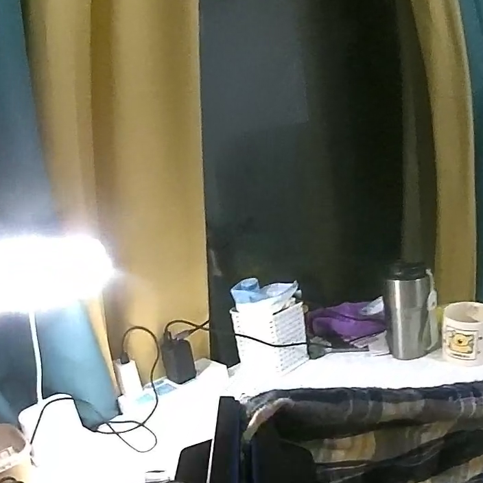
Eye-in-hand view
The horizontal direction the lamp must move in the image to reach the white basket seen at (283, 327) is right.
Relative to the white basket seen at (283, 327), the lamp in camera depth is closer.
